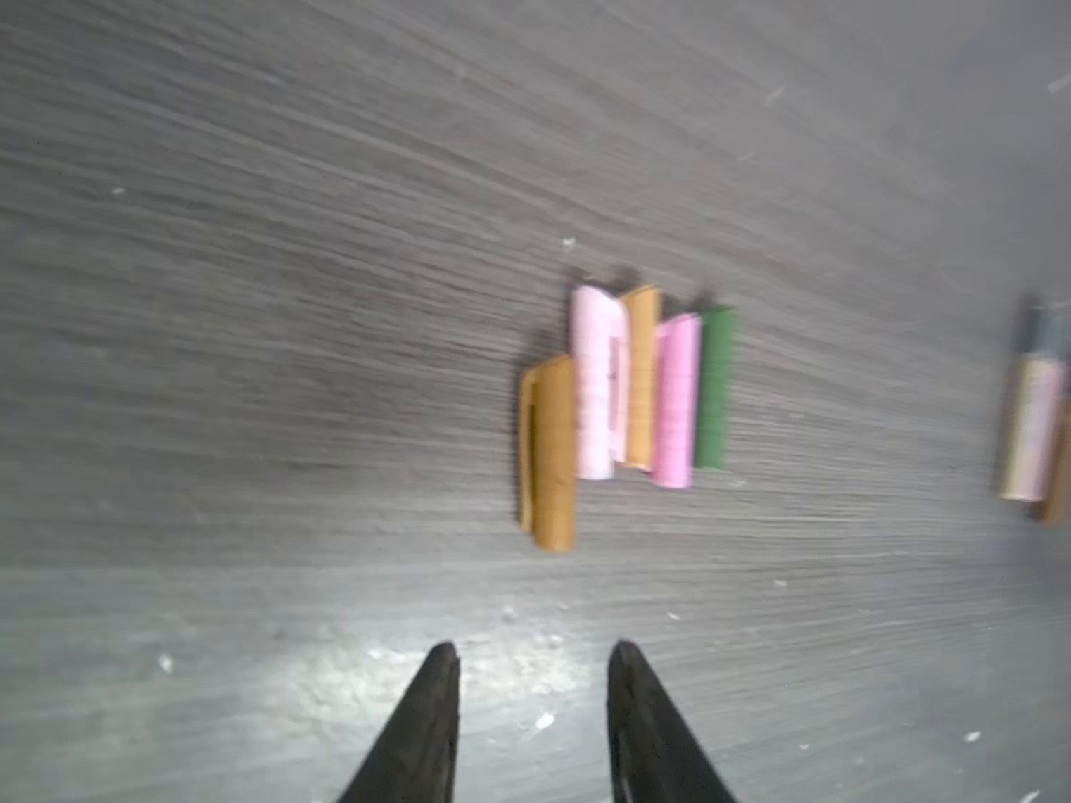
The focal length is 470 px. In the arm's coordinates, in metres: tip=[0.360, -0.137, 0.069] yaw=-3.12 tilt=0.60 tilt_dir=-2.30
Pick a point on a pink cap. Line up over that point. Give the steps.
Pink cap: pixel (599, 338)
Where the gripper would land: (445, 570)
Gap right in the image ≈ 0.047 m
Gap up in the image ≈ 0.067 m
Image right, in the arm's axes = (cos(yaw), sin(yaw)) = (cos(-3.12), sin(-3.12)) = (-1.000, -0.022)
Image up, in the arm's axes = (-sin(yaw), cos(yaw)) = (0.022, -1.000)
Move = gap right × image right + gap up × image up = 0.047 × (-1.000, -0.022) + 0.067 × (0.022, -1.000) = (-0.046, -0.068) m
Goal = tip + move = (0.360, -0.137) + (-0.046, -0.068) = (0.314, -0.205) m
Distance to move = √((-0.046)² + (-0.068)²) = 0.082 m
Lined up before the move (within 0.02 m)? 0.082 ≥ 0.02, so no
